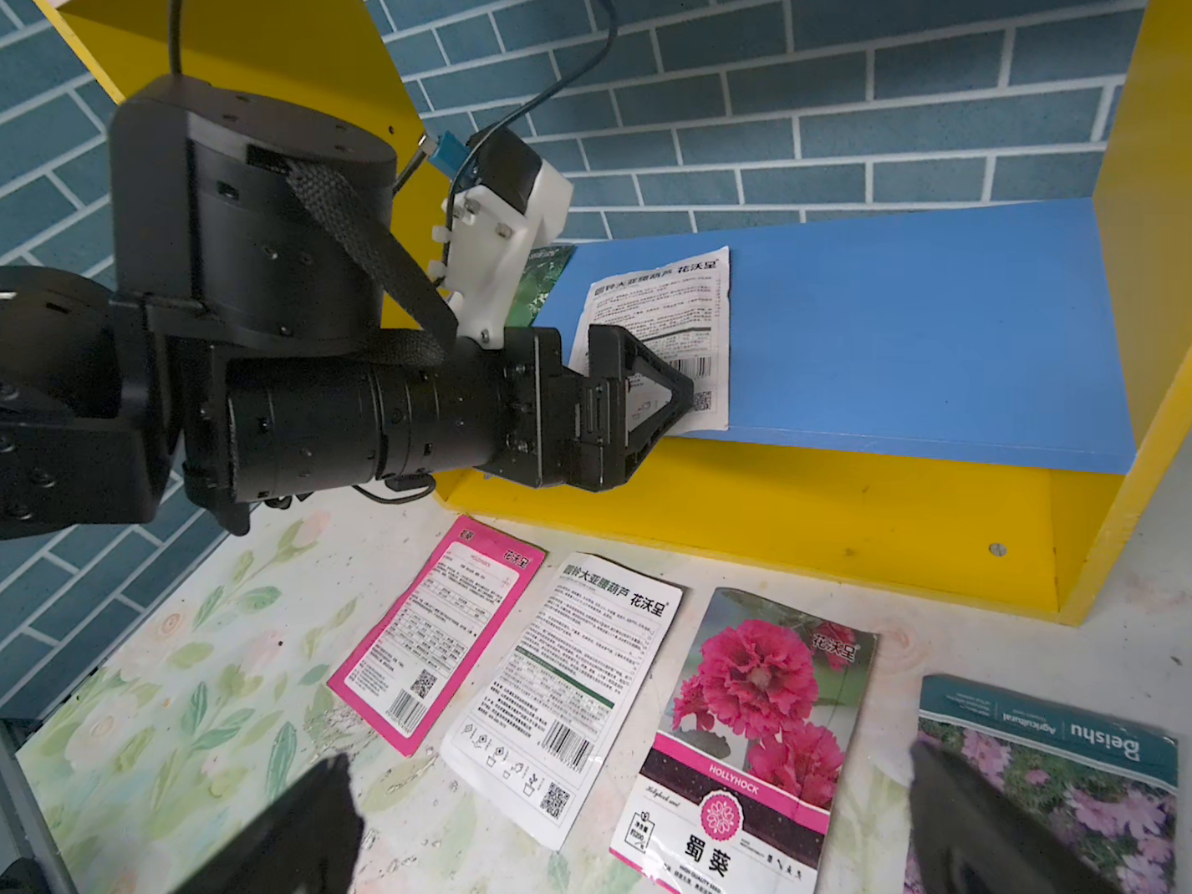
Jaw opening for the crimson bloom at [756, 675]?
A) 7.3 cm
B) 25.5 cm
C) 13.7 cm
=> A
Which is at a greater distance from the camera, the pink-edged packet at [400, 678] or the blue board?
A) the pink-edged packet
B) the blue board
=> A
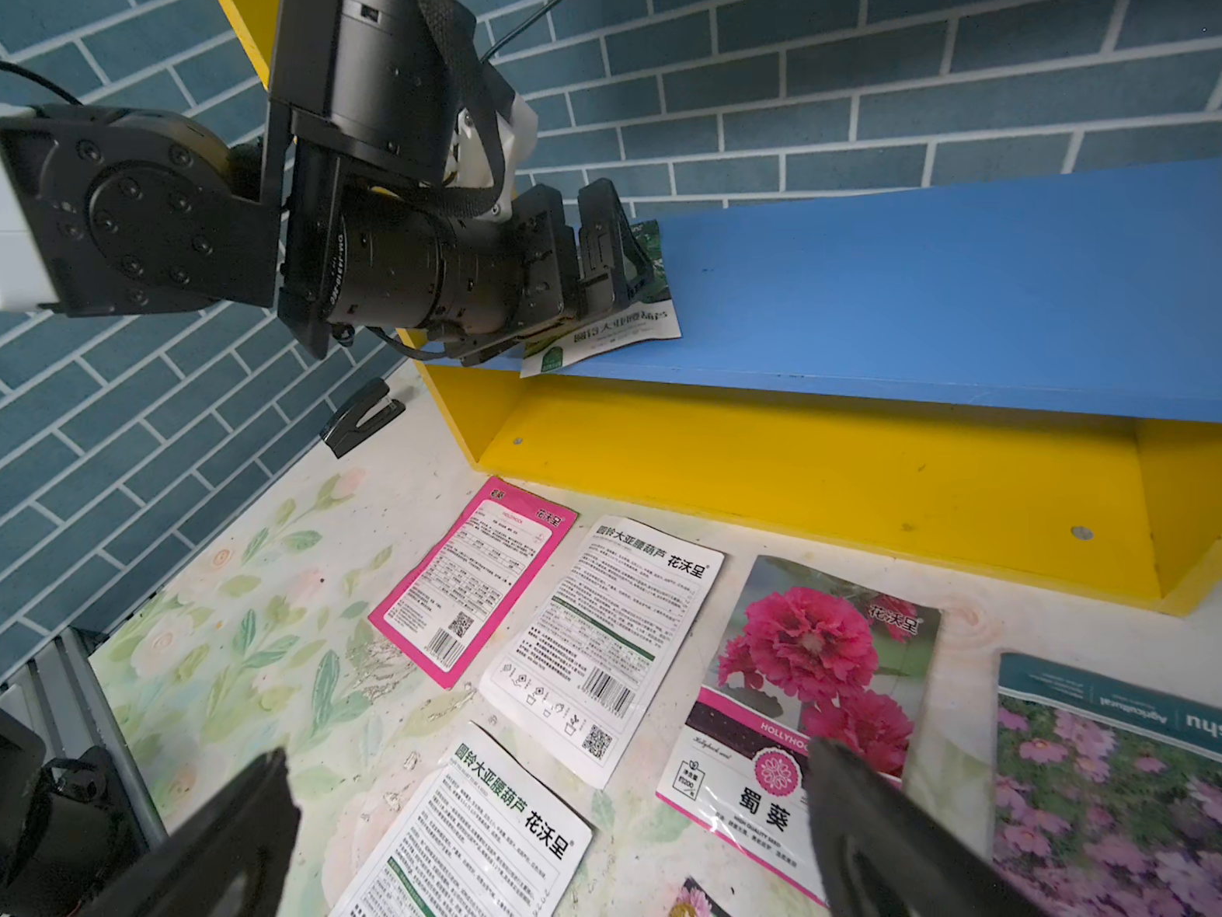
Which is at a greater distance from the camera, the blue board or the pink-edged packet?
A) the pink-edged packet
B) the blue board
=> A
